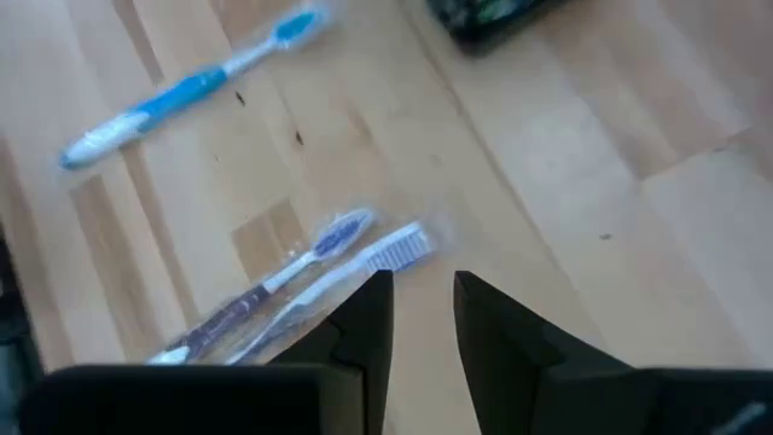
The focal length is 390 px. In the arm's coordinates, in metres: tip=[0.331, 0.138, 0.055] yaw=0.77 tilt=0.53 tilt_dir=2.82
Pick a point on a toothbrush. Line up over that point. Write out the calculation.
Toothbrush: pixel (307, 19)
Spot straight below the gripper: (450, 276)
Error right in the image: about -0.069 m
Error up in the image: about 0.128 m
Image right, in the arm's axes = (cos(yaw), sin(yaw)) = (cos(0.77), sin(0.77)) = (0.718, 0.696)
Image up, in the arm's axes = (-sin(yaw), cos(yaw)) = (-0.696, 0.718)
Move = error right * image right + error up * image up = -0.069 * (0.718, 0.696) + 0.128 * (-0.696, 0.718) = (-0.139, 0.044) m
Target = tip + move = (0.331, 0.138) + (-0.139, 0.044) = (0.192, 0.182) m
Length of the move = sqrt((-0.139)^2 + 0.044^2) = 0.146 m
Already lined up (within 0.02 m)? 0.146 >= 0.02, so no
